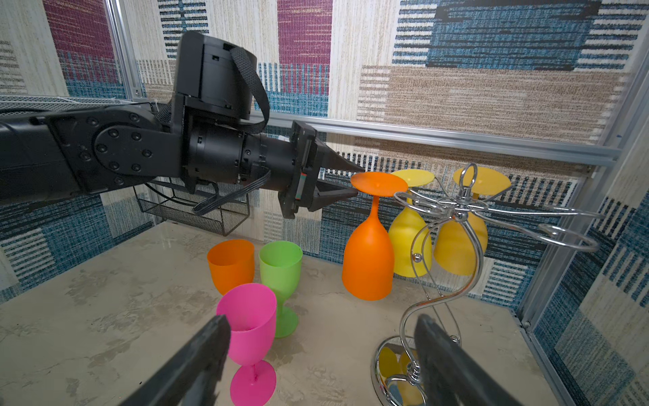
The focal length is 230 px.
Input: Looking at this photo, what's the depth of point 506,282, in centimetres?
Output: Approx. 58.7 centimetres
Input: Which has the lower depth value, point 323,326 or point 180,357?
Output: Point 180,357
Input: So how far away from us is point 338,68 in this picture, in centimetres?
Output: Approx. 53.5 centimetres
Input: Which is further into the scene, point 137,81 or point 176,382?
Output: Point 137,81
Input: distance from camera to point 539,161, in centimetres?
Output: Approx. 48.4 centimetres
